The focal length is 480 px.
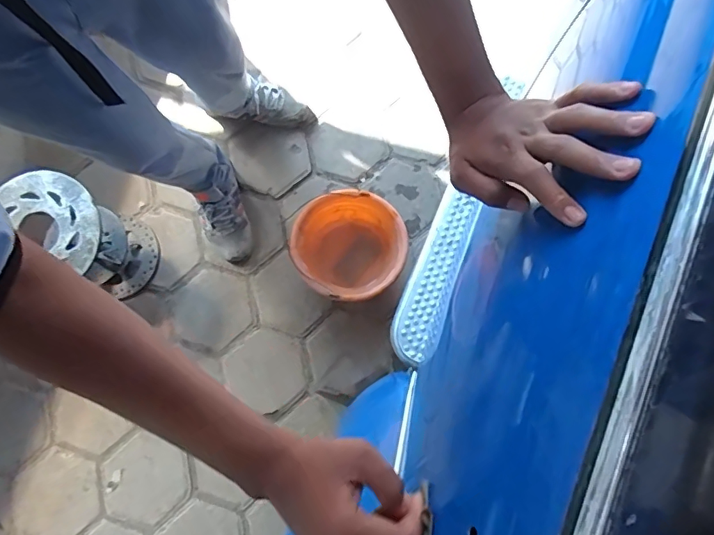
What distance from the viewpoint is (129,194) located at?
1215mm

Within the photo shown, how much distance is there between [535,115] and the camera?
362mm

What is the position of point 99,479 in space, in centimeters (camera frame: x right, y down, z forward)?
(-57.6, 47.3, 108.4)

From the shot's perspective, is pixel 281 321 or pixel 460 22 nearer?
pixel 460 22

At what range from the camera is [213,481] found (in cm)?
109.2

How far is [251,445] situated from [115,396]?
0.345 feet

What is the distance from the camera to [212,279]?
1.184 meters

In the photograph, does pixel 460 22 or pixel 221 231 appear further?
pixel 221 231

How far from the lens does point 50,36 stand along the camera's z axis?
1.742 ft

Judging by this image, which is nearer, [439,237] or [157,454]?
[439,237]

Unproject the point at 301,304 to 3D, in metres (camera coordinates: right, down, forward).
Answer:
(-0.133, 0.088, 1.164)

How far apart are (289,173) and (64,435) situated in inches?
31.33

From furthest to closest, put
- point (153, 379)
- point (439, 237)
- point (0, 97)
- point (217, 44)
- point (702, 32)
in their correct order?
point (439, 237), point (217, 44), point (0, 97), point (153, 379), point (702, 32)

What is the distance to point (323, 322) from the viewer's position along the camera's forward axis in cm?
115.3

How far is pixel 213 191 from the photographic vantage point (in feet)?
3.536

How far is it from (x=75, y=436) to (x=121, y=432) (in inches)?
3.91

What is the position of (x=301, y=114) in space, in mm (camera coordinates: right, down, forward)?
(-139, -384, 1215)

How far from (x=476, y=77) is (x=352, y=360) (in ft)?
2.701

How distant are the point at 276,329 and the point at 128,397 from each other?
2.658 feet

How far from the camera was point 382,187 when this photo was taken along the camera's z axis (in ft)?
3.953

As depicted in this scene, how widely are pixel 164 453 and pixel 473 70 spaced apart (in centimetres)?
105.2

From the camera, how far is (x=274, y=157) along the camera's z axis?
1.227 meters

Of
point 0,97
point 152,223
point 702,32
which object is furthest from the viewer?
point 152,223
